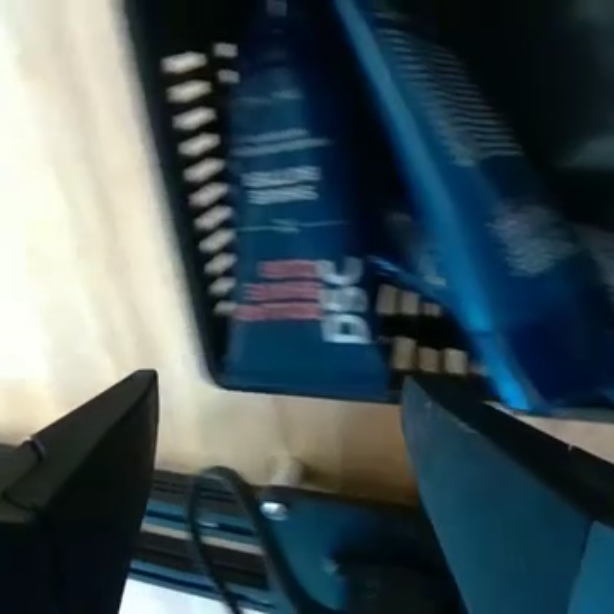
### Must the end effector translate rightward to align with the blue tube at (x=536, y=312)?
Yes.

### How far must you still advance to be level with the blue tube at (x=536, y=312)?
Roughly 12 mm.

